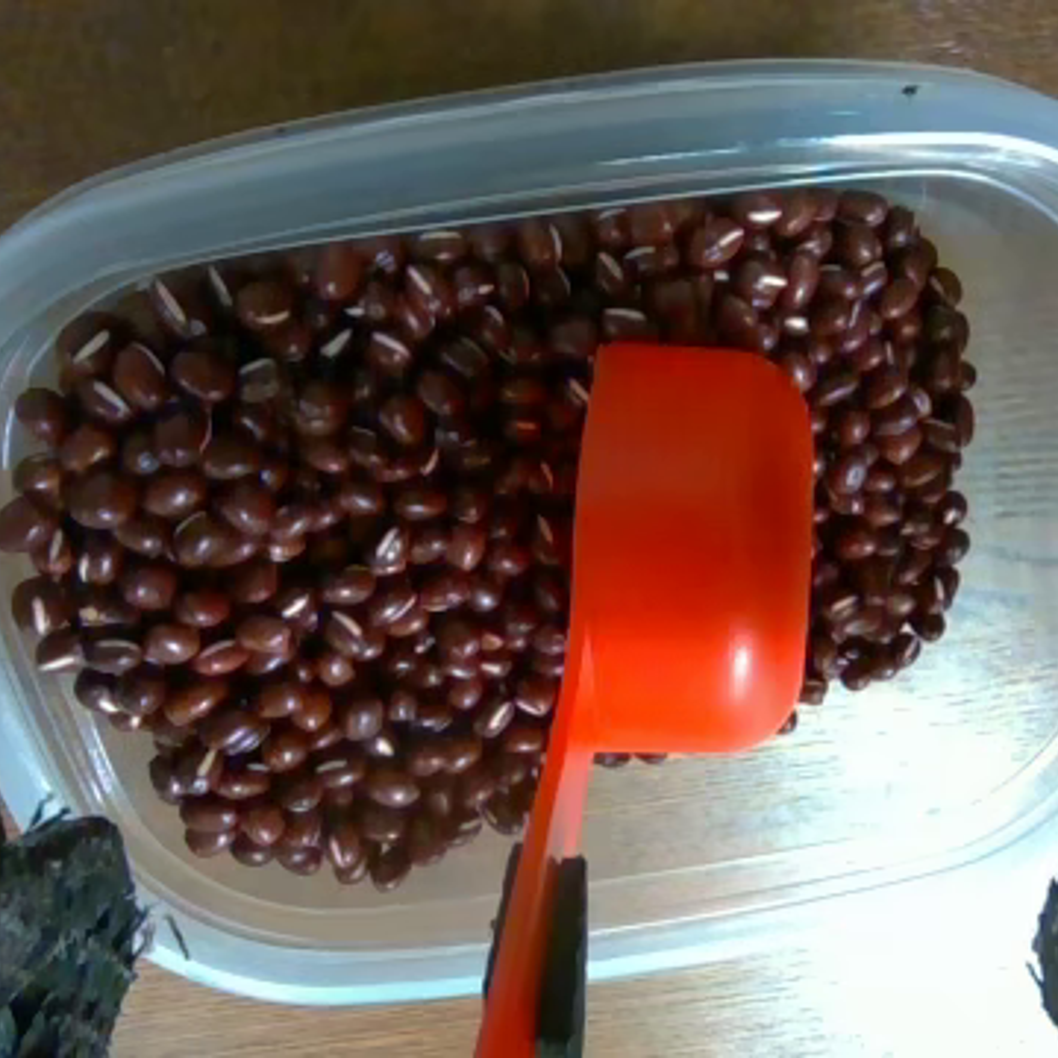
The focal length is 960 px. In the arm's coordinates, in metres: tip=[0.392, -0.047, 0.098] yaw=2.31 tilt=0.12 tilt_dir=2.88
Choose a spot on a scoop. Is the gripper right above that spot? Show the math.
Scoop: pixel (692, 515)
Where the gripper would land: (582, 731)
Gap right in the picture ≈ 0.014 m
Gap up in the picture ≈ 0.025 m
Picture right, in the arm's axes = (cos(yaw), sin(yaw)) = (cos(2.31), sin(2.31)) = (-0.674, 0.739)
Picture up, in the arm's axes = (-sin(yaw), cos(yaw)) = (-0.739, -0.674)
Move = gap right × picture right + gap up × picture up = 0.014 × (-0.674, 0.739) + 0.025 × (-0.739, -0.674) = (-0.028, -0.007) m
Target = tip + move = (0.392, -0.047) + (-0.028, -0.007) = (0.364, -0.054) m
Distance to move = √((-0.028)² + (-0.007)²) = 0.029 m
Lined up (within 0.02 m)? 0.029 ≥ 0.02, so no
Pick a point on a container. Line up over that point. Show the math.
Container: pixel (909, 812)
Where the gripper would land: (582, 731)
Gap right in the picture ≈ 0.084 m
Gap up in the picture ≈ -0.081 m
Picture right, in the arm's axes = (cos(yaw), sin(yaw)) = (cos(2.31), sin(2.31)) = (-0.674, 0.739)
Picture up, in the arm's axes = (-sin(yaw), cos(yaw)) = (-0.739, -0.674)
Move = gap right × picture right + gap up × picture up = 0.084 × (-0.674, 0.739) + (-0.081) × (-0.739, -0.674) = (0.003, 0.117) m
Target = tip + move = (0.392, -0.047) + (0.003, 0.117) = (0.395, 0.070) m
Distance to move = √(0.003² + 0.117²) = 0.117 m
Already lined up (within 0.02 m)? 0.117 ≥ 0.02, so no
